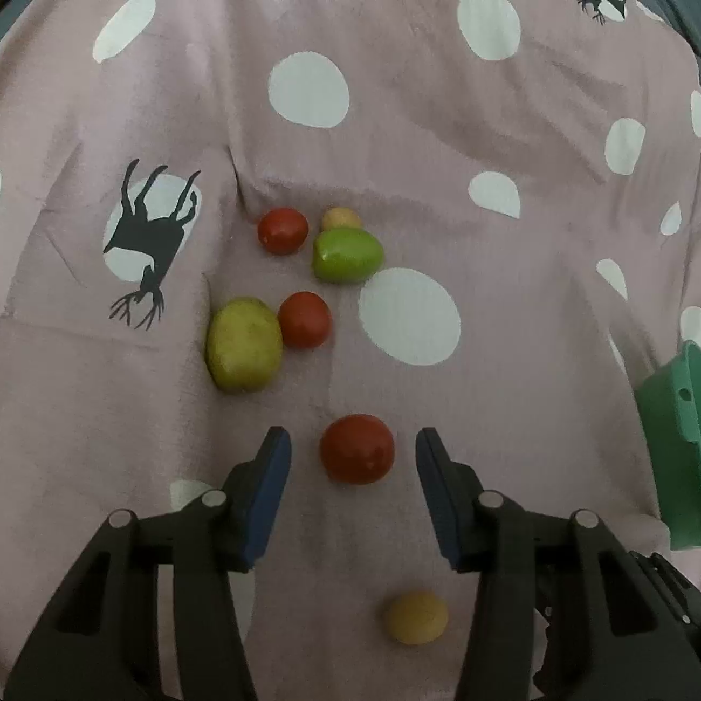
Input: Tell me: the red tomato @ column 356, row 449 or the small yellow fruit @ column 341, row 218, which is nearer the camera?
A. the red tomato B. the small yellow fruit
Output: A. the red tomato
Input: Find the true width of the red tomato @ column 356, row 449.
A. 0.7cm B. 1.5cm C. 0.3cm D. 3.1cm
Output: D. 3.1cm
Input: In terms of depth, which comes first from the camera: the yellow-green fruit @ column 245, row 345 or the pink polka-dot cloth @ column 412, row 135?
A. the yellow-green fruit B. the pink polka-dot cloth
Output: A. the yellow-green fruit
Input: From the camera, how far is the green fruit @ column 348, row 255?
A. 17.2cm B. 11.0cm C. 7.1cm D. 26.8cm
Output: A. 17.2cm
